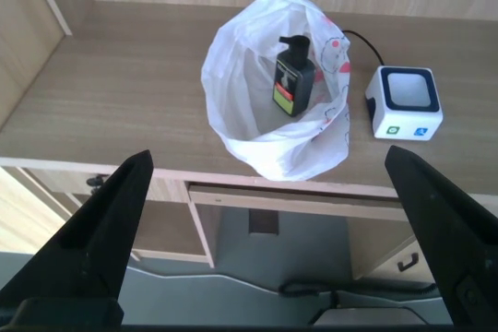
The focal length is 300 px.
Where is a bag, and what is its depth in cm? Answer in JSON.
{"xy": [291, 148], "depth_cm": 41.8}
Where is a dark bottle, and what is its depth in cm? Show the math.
Position in the image: (296, 68)
Edges: (290, 115), (299, 35)
Span in the image = sqrt((299 - 290)**2 + (115 - 35)**2) = 81 px
Real span ~ 13.2 cm
Depth = focal length * real span / span in the image = 300 * 13.2 / 81 = 48.9 cm
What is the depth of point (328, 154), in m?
0.45
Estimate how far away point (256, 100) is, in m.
0.55
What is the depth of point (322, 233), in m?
1.17
